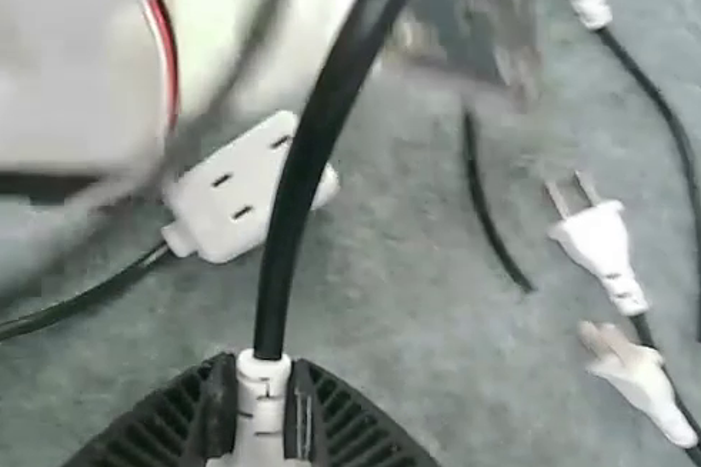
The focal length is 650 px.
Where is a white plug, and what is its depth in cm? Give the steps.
Position in the image: (633, 367)
Endpoints: (581, 326), (682, 412)
Size in the image = sqrt((682 - 581)^2 + (412 - 326)^2) = 133 px
Actual size: about 4.8 cm
Depth = focal length * actual size / size in the image = 650 * 4.8 / 133 = 23.5 cm
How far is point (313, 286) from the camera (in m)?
0.239
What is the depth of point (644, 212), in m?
0.256
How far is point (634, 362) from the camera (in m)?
0.236
